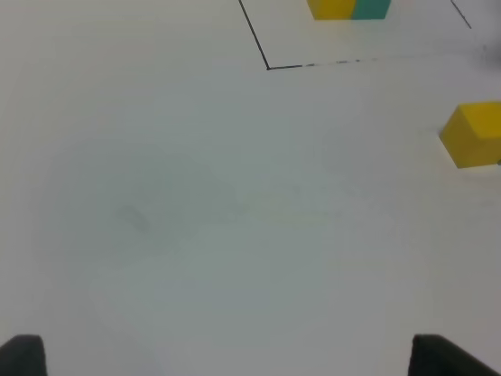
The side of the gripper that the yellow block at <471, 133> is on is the right.
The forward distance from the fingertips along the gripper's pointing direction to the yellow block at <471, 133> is thirty-three centimetres.
